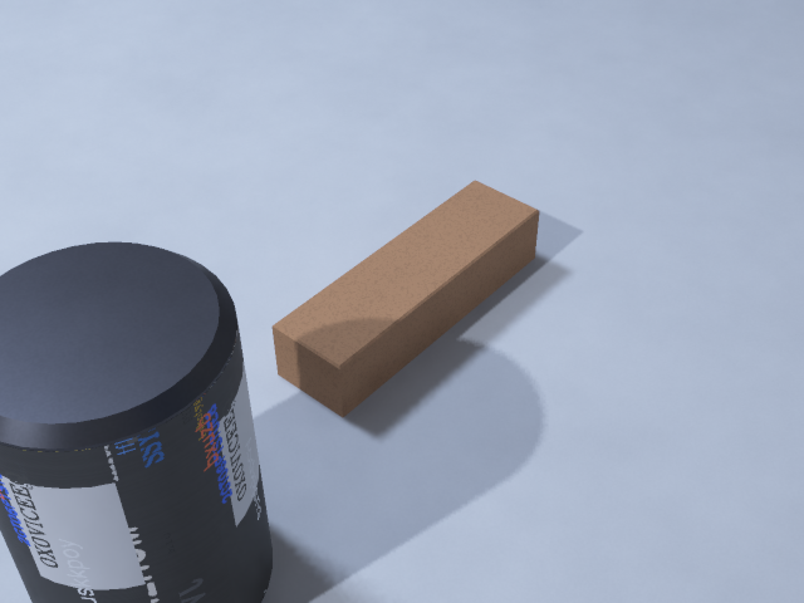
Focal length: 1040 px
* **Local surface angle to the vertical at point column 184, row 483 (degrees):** 0
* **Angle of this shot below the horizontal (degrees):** 42
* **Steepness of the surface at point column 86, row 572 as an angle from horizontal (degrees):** 90
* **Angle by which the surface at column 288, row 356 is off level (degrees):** 90
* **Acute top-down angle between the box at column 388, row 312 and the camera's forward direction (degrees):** 41
